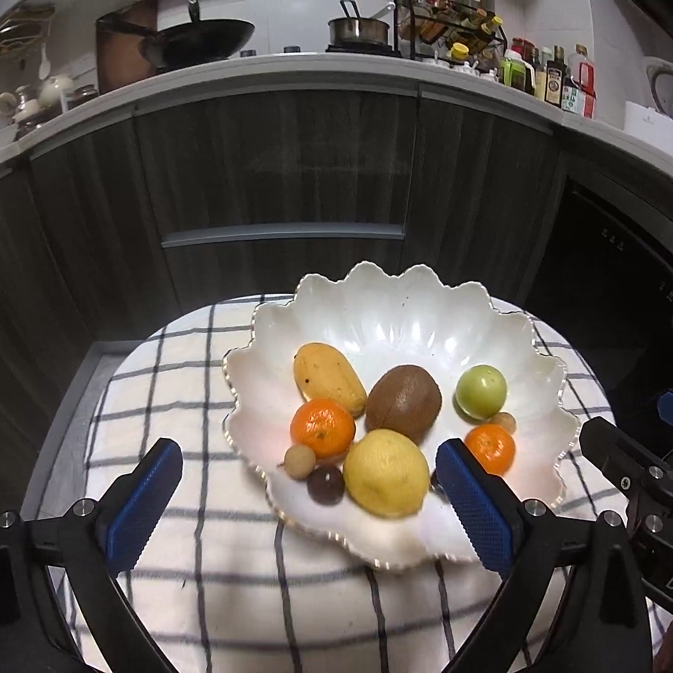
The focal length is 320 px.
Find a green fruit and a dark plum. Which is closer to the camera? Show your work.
Green fruit: at (481, 391), depth ≈ 23.7 cm
Dark plum: at (326, 484), depth ≈ 20.0 cm
Depths: 20.0 < 23.7
Closer: dark plum
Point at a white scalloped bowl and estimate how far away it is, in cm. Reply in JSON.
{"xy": [417, 316], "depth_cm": 33.0}
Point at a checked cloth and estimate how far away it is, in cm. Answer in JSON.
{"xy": [209, 569], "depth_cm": 18.2}
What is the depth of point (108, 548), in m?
0.056
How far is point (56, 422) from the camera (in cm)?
72.2
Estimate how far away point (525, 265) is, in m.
0.729
